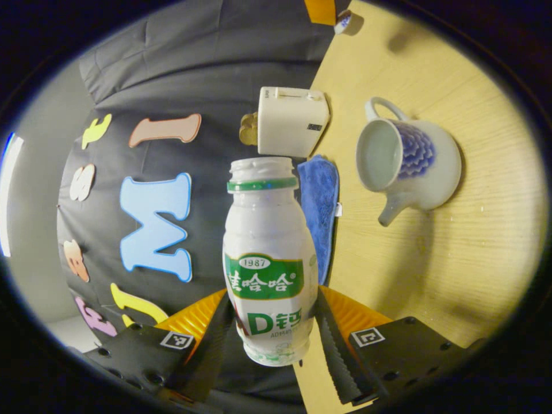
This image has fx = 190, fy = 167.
Can you measure the surface at (127,179) to the surface at (183,219)? Approximately 34 centimeters.
Need to know how much deeper the surface at (183,219) is than the surface at (271,232). 45 centimeters, approximately.
Tell me the distance from the viewpoint to the surface at (185,130). Looks like 59 centimeters.
i need the depth for the surface at (136,134) Roughly 59 centimeters from the viewpoint.
